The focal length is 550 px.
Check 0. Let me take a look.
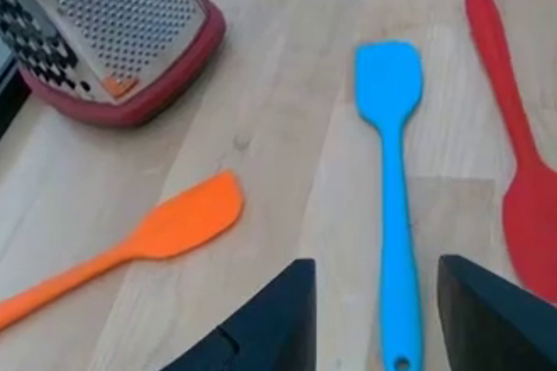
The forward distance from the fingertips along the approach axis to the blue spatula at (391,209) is 6.1 inches.
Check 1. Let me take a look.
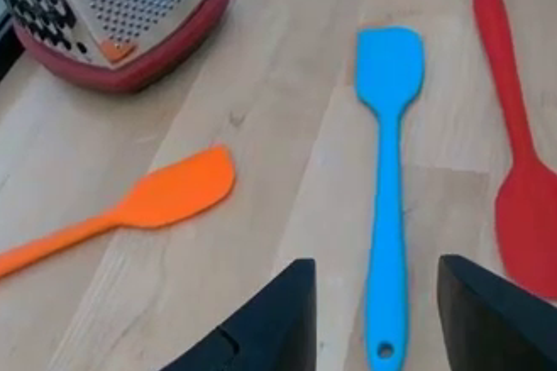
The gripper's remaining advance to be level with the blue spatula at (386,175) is 6.5 inches.
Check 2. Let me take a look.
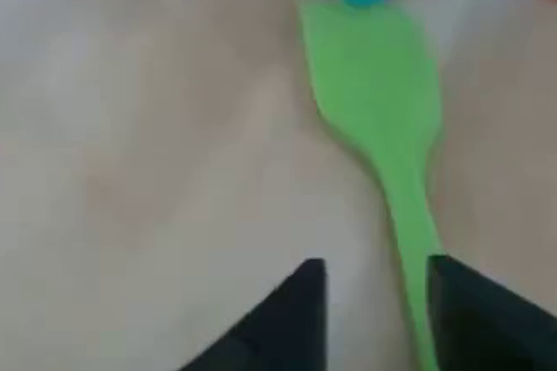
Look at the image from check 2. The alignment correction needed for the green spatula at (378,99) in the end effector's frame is 0.3 inches right and 0.8 inches up.
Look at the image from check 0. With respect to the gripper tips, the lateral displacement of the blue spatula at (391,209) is 1.0 inches right.
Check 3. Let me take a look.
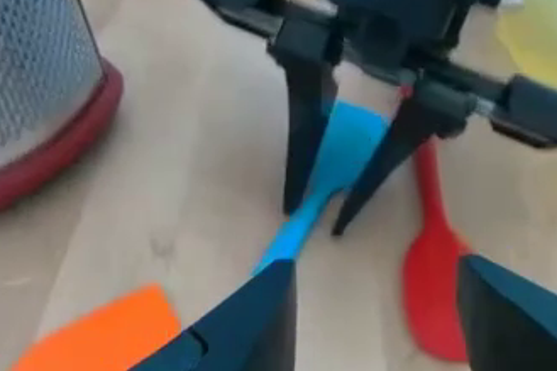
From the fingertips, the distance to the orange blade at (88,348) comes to 6.0 inches.
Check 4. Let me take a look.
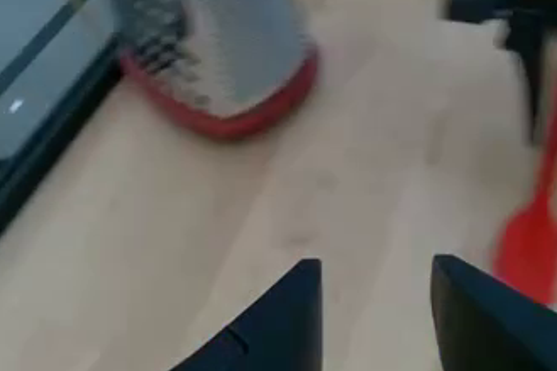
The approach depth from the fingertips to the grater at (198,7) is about 9.6 inches.
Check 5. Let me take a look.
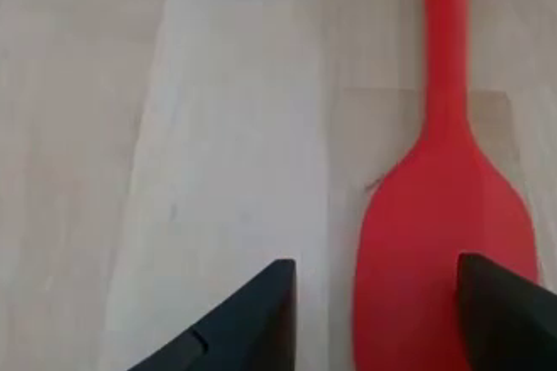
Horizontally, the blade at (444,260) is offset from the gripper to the right.
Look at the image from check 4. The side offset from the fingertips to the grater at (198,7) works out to 3.3 inches left.
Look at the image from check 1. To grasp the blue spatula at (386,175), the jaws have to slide right.
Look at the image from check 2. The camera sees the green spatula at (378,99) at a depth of 6.6 inches.
